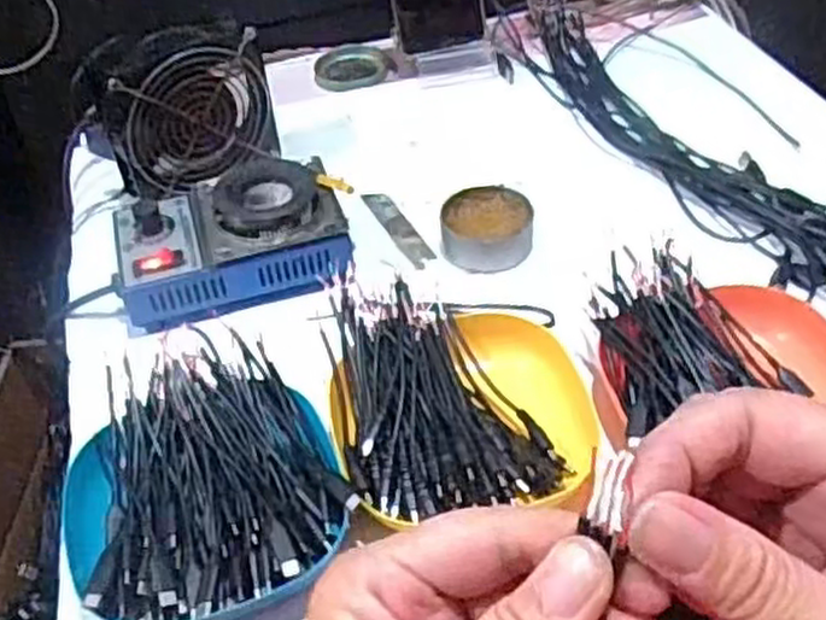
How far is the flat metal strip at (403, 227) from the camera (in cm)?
65.5
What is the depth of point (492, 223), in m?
0.620
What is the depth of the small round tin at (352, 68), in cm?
82.6
